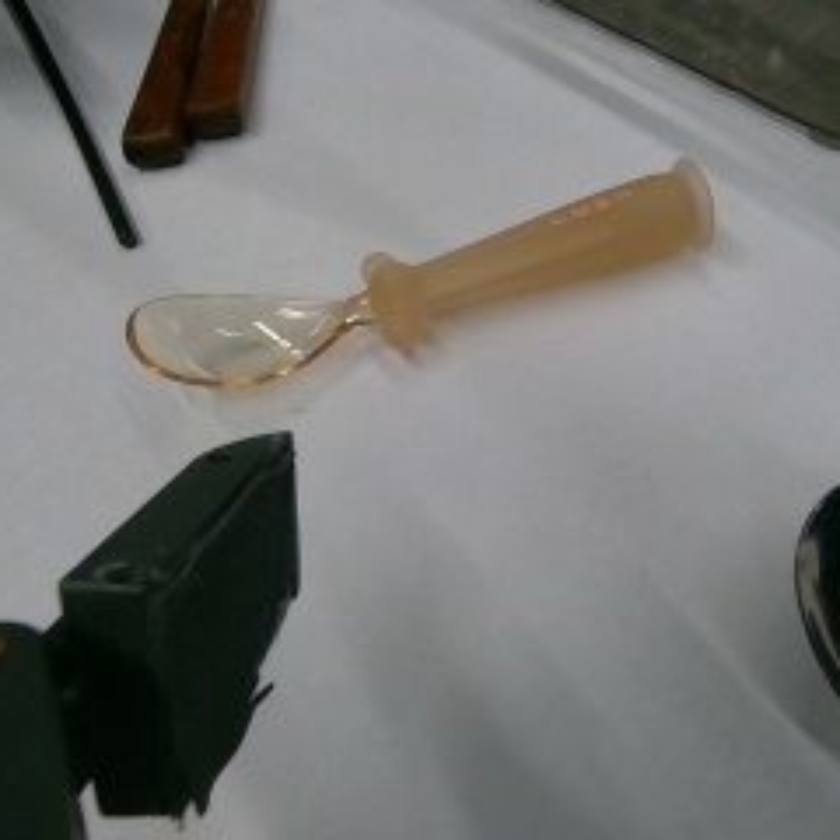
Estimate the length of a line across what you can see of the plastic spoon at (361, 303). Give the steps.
Physical span ~ 13.3 cm
Edges: (140, 363), (712, 210)
Span in the image = sqrt((712 - 140)**2 + (363 - 210)**2) = 592 px
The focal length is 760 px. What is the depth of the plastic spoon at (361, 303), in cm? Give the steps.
Distance from the camera = focal length * physical span / span in the image = 760 * 13.3 / 592 = 17.1 cm
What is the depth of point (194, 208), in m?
0.21
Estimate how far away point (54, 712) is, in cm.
5.2
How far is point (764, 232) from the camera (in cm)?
18.3
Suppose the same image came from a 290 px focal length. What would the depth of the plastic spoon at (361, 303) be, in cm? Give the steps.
Distance from the camera = focal length * physical span / span in the image = 290 * 13.3 / 592 = 6.5 cm
